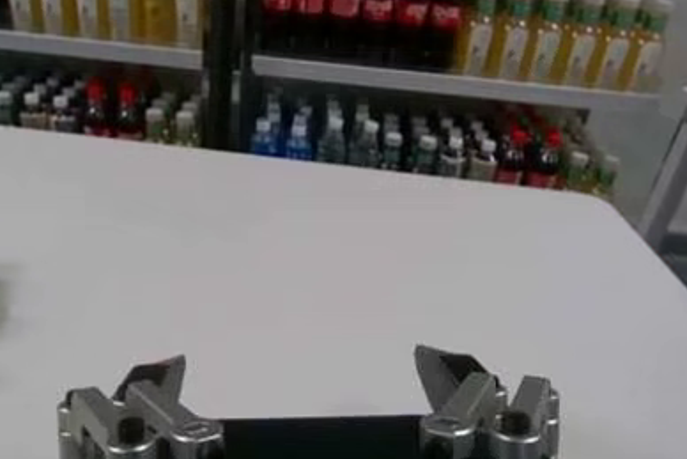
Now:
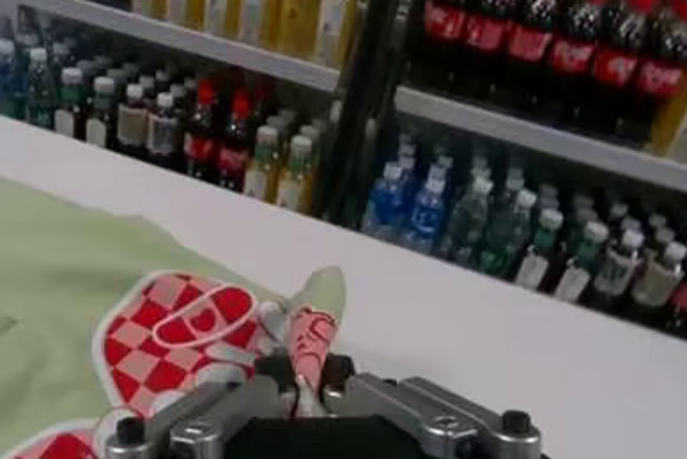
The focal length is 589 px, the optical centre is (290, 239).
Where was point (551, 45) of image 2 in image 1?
[362, 2]
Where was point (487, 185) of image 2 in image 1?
[339, 122]
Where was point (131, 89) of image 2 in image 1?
[28, 97]
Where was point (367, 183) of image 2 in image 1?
[243, 140]
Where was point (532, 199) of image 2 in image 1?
[375, 126]
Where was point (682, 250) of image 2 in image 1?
[492, 144]
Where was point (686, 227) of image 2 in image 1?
[498, 127]
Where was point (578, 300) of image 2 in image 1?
hidden
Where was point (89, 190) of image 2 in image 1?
[38, 153]
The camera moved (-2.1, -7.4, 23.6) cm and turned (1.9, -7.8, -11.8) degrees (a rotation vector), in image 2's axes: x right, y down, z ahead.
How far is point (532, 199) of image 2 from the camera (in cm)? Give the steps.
Match in image 1: (375, 126)
Lens distortion: small
With the camera's turn undone = (375, 126) rotated by (-1.9, 7.8, 11.8) degrees = (478, 171)
Parallax in x = 478 − 532 = -54 px
Pixels from centre = 478 − 290 = 188 px
Depth = (focal length × move right − pixels from centre × move ahead) / parallax = (589 × (-2.1) − 188 × 23.6) / (-54) = (-1236.9 − 4436.8) / (-54) = -5673.7 / (-54) = 105.1 cm
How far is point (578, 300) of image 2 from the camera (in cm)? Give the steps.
Match in image 1: hidden, so can't triangulate
Depth by eye ≈ 109.4 cm
